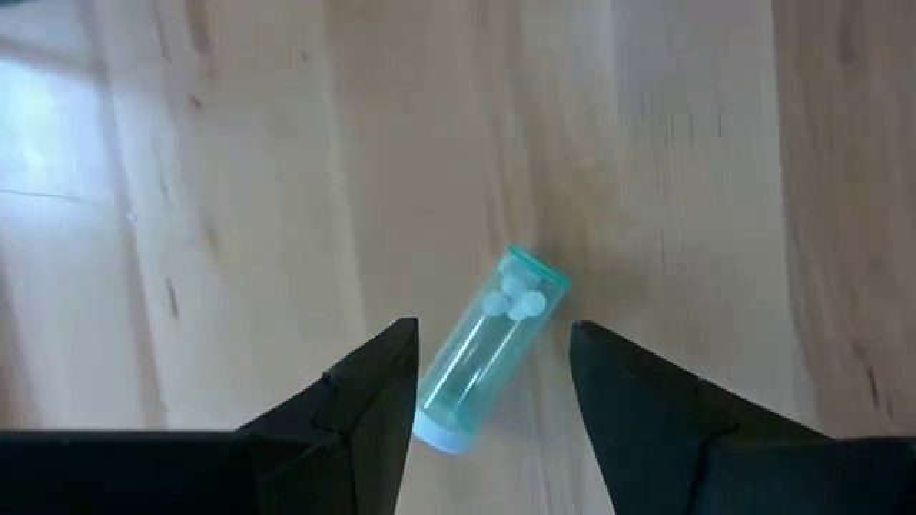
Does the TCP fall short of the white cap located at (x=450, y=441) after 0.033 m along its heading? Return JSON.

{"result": false}

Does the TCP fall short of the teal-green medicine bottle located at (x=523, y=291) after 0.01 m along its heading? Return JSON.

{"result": true}

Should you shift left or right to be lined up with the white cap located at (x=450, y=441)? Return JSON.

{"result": "left"}

